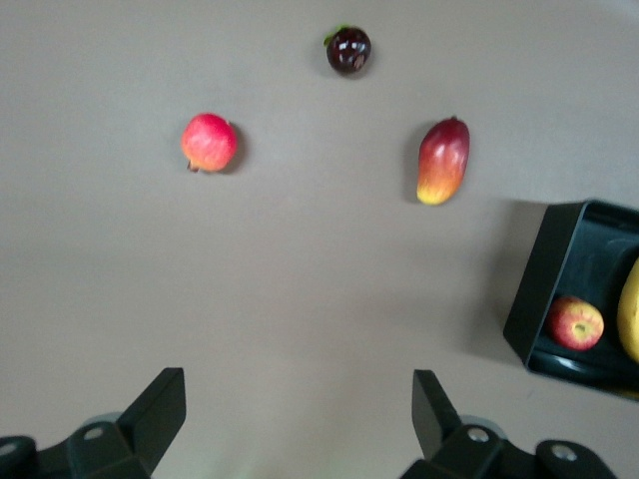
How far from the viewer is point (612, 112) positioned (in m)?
0.552

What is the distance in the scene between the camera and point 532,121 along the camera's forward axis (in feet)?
1.837

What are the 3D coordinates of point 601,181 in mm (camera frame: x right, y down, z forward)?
(413, -93, 568)

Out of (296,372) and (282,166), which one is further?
(296,372)

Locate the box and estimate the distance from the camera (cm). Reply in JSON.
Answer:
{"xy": [544, 283], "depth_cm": 52.0}

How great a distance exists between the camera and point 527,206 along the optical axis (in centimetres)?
57.9

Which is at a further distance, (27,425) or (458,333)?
(27,425)

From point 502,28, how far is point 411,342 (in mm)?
484

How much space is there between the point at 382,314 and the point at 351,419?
0.191 meters

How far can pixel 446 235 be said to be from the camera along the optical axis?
592mm

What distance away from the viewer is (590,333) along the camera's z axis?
0.534 m

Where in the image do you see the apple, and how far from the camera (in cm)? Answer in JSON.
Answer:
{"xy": [575, 322], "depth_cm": 53.3}

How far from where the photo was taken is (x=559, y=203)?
0.576 m

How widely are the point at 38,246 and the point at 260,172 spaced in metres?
0.393

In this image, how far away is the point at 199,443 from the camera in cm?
67.1

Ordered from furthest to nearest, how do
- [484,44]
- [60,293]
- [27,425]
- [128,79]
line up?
[27,425], [60,293], [128,79], [484,44]

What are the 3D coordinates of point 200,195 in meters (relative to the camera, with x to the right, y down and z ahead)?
(-0.192, -0.076, 0.605)

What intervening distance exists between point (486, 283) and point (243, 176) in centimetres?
41.3

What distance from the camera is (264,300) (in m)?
0.625
